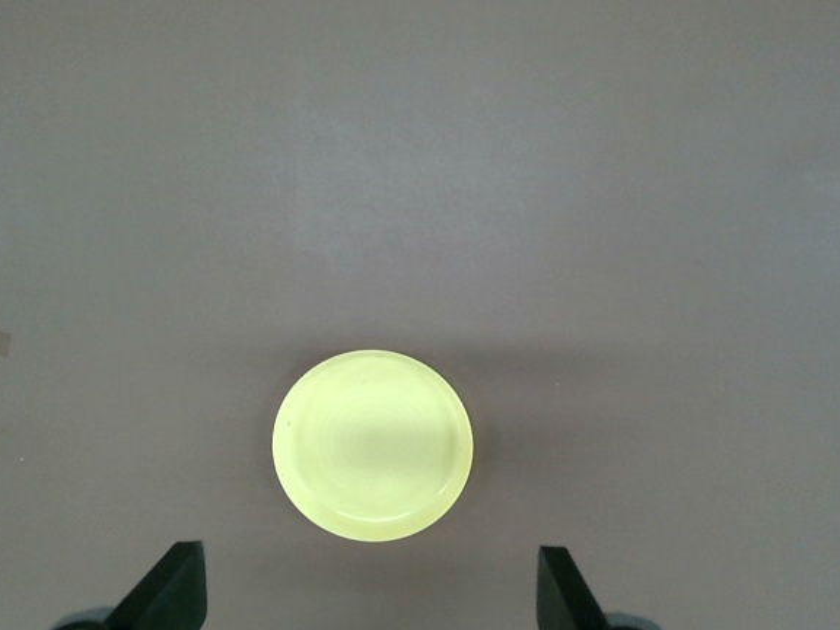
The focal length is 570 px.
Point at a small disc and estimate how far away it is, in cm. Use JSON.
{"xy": [372, 444], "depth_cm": 53.5}
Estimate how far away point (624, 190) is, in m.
0.500
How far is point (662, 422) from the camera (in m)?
0.535
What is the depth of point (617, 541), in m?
0.555
